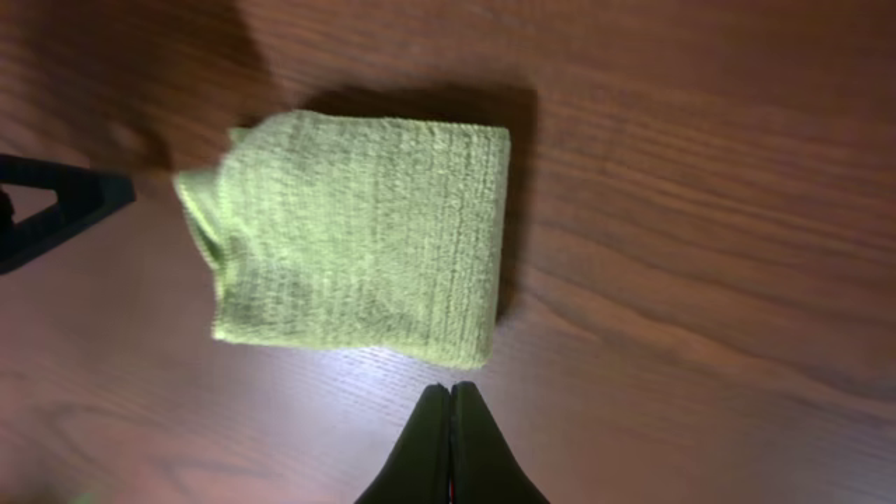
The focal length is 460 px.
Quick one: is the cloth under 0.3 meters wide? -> yep
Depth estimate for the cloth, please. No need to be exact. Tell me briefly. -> 0.21 meters or so.
